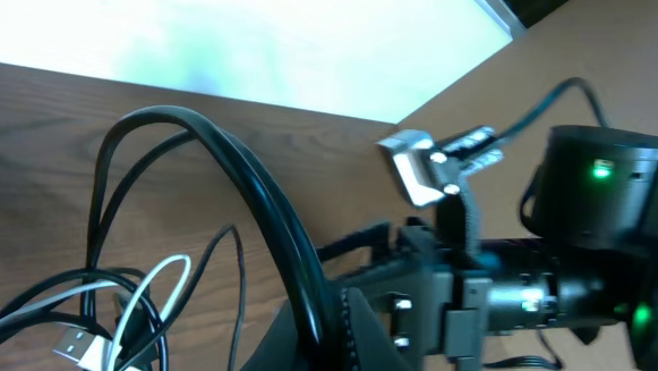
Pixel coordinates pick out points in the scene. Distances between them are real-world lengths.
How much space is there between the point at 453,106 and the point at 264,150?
21.60 inches

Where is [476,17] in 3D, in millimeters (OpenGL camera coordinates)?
(280, 318, -690)

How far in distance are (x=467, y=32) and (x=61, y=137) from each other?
0.705 m

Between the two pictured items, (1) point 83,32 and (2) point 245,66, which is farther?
(2) point 245,66

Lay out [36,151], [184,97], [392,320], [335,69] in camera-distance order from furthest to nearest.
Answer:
[335,69] → [184,97] → [36,151] → [392,320]

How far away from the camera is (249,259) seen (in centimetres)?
50.1

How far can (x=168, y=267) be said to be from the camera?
1.373ft

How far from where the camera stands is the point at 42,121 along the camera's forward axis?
39.3cm

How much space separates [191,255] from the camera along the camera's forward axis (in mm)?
446

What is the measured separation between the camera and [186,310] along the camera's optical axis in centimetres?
41.1

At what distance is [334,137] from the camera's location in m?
0.794

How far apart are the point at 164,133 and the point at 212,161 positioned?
74mm

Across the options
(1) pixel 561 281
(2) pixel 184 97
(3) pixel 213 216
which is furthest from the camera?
(2) pixel 184 97

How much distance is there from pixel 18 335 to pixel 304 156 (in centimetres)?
47.3

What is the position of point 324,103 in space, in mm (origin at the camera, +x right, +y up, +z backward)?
(-10, 172, -772)

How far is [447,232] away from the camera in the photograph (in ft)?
0.715

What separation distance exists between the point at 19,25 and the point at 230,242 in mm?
323

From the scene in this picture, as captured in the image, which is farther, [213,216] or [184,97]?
[184,97]

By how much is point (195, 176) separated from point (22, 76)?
0.709 ft

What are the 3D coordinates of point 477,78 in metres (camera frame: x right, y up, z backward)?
(0.363, 0.260, -0.894)

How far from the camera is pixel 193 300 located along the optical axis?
0.422 metres

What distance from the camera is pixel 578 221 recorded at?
0.202m

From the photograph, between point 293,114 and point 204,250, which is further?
point 293,114
